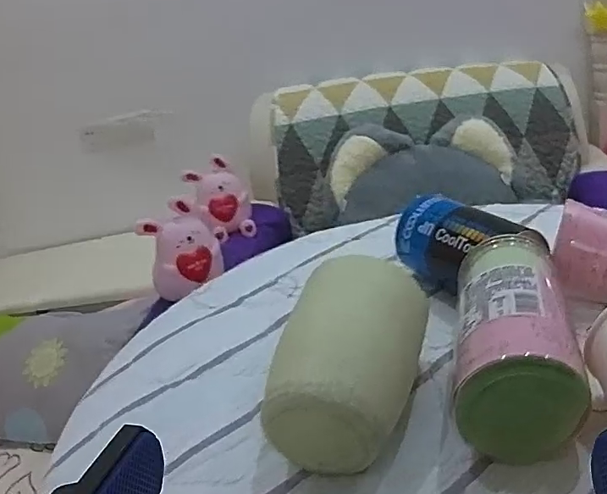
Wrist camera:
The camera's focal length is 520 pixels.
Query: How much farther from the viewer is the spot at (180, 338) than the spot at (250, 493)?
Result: 15.4 cm
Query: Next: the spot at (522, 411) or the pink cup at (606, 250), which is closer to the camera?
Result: The spot at (522, 411)
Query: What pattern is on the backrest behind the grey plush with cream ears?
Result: It has a geometric pattern of triangles and diamonds in yellow, white, green and dark grey.
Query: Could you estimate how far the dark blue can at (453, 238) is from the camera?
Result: 34.7 cm
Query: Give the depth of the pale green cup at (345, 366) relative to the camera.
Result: 23.3 cm
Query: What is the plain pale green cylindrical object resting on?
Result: It is resting on the white table with grey lines.
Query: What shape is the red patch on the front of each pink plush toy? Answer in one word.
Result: Heart
